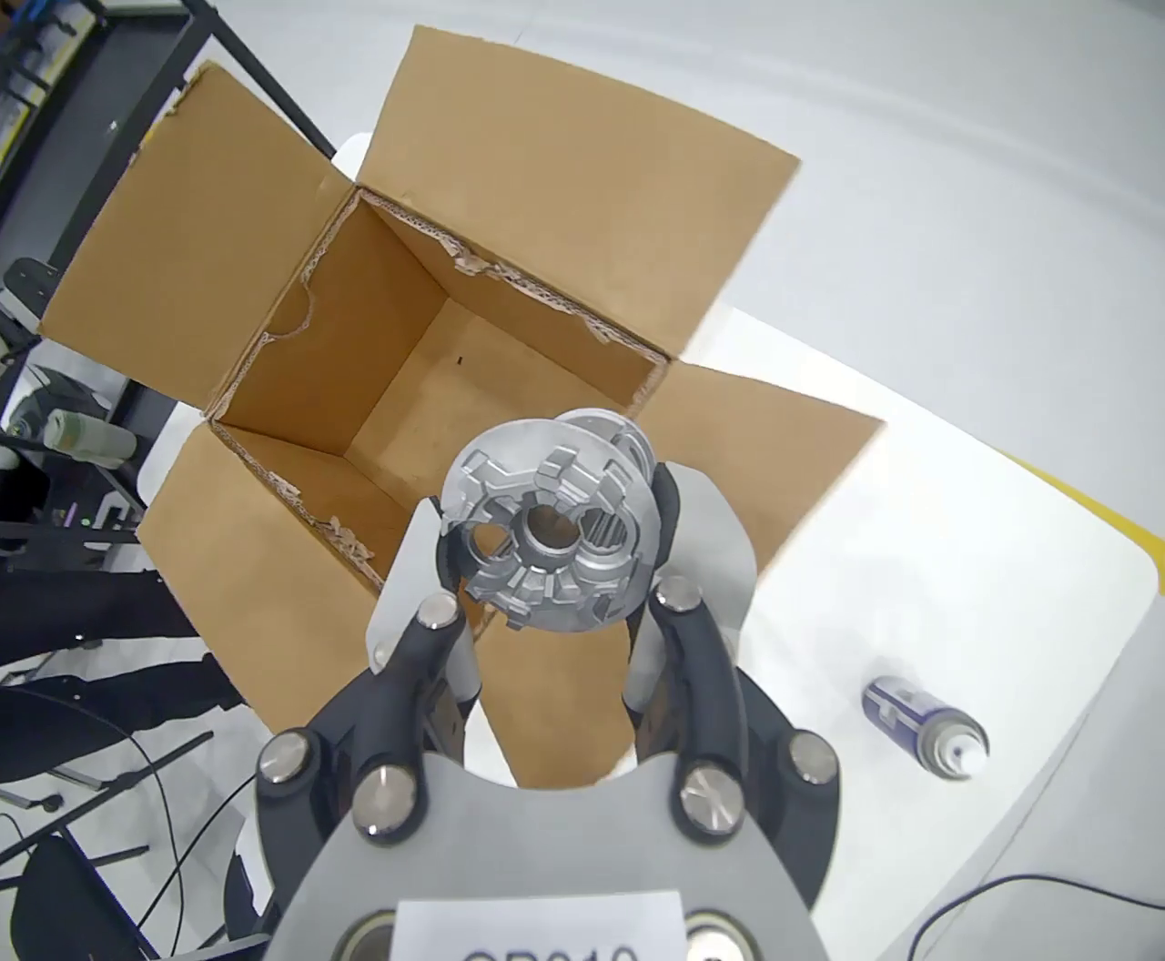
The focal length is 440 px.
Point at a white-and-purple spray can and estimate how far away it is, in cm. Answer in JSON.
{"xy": [926, 730], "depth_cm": 26.3}
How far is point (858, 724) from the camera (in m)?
0.345
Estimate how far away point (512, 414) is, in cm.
44.9
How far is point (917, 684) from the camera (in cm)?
34.0
